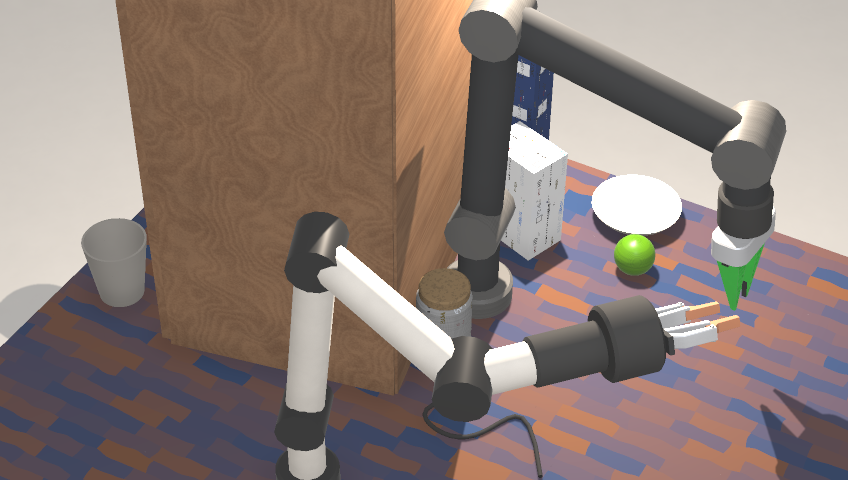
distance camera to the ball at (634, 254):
7.6ft.
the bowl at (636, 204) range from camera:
8.0ft.
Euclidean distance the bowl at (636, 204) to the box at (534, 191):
0.8ft.
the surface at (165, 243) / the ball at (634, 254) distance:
2.1ft.
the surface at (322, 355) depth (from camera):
6.2ft.
